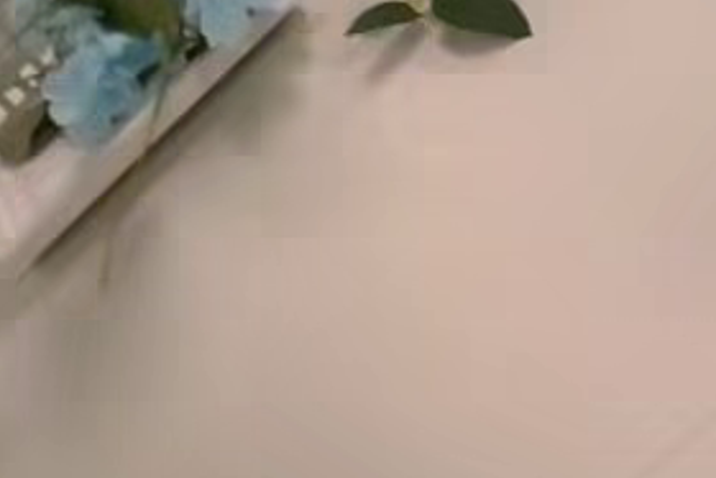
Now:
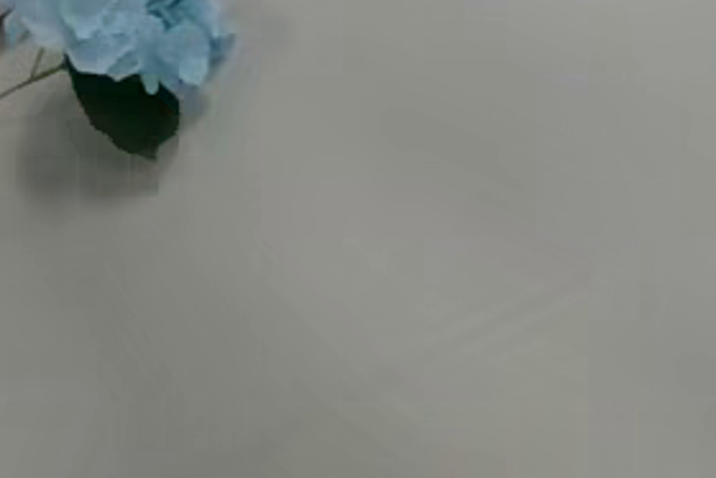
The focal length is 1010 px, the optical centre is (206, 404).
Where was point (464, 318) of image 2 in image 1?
[628, 455]
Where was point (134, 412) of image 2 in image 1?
out of view
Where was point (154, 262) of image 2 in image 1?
[271, 459]
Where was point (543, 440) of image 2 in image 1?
out of view
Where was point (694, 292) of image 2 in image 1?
out of view
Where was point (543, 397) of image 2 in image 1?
out of view
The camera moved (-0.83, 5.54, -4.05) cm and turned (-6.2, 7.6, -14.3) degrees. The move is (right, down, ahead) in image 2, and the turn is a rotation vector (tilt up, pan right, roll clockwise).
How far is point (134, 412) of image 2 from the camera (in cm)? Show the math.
In image 1: out of view, so can't triangulate
Estimated depth ≈ 55.2 cm
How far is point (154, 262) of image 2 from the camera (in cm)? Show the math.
In image 1: (271, 459)
Lens distortion: small
With the camera's turn undone = (271, 459) rotated by (6.2, -7.6, 14.3) degrees = (136, 348)
Shift in y = 348 − 262 = 86 px
Pixels from centre = 348 − 404 = -56 px
Depth = (focal length × move down − pixels from centre × move ahead) / shift = (1010 × 5.54 − (-56) × (-4.05)) / 86 = (5595.4 − 226.8) / 86 = 5368.6 / 86 = 62.4 cm
